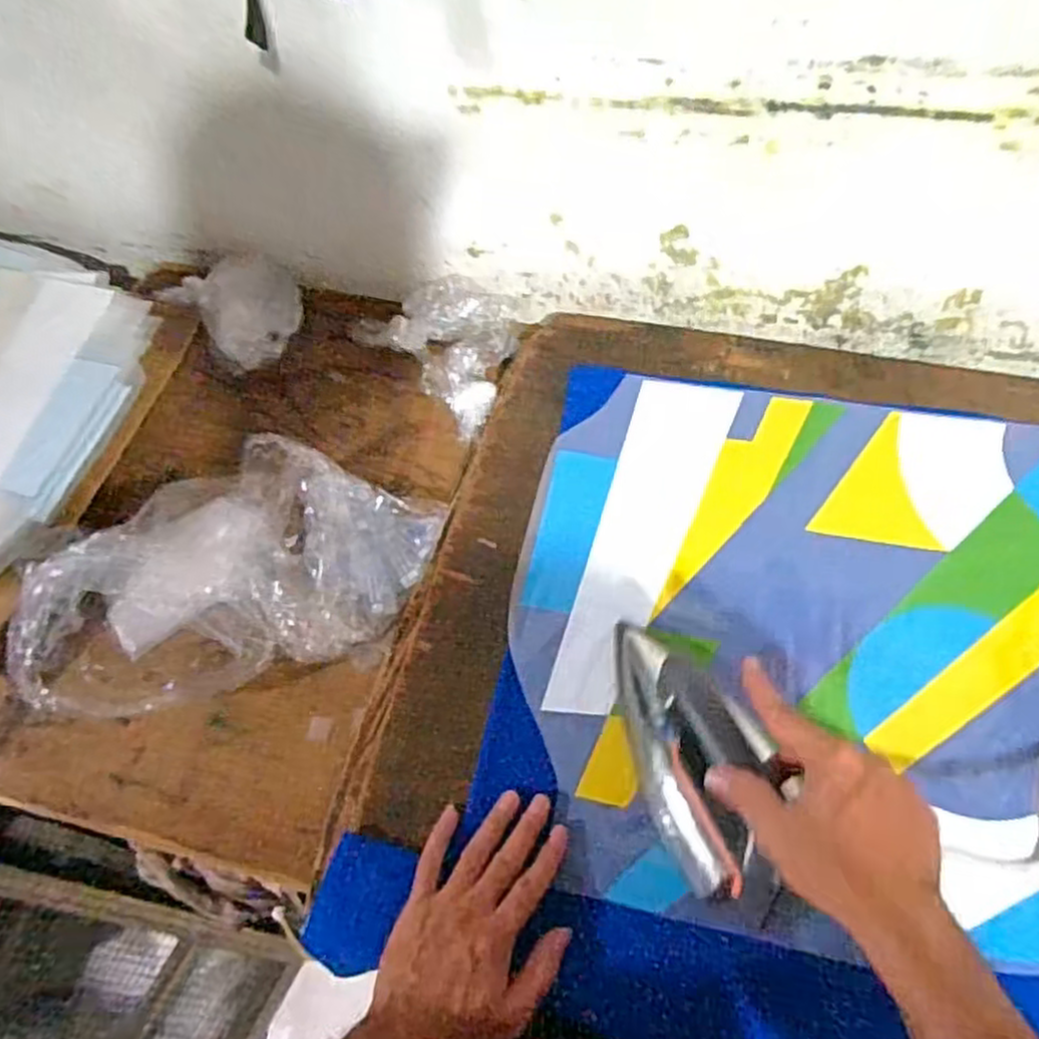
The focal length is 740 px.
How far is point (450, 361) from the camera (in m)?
0.764
